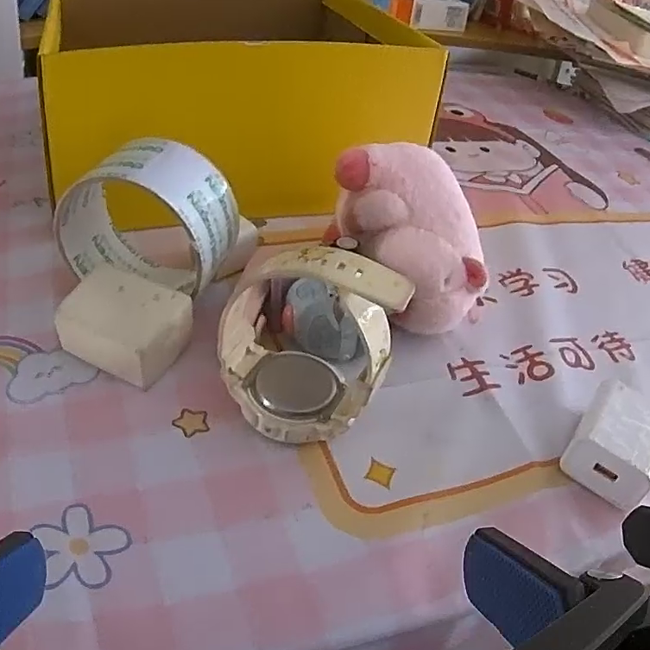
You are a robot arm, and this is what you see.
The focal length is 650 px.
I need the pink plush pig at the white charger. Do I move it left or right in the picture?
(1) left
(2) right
2
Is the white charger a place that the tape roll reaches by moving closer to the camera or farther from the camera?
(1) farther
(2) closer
2
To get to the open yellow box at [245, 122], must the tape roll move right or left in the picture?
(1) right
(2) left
1
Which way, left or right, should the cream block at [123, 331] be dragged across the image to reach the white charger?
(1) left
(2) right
2
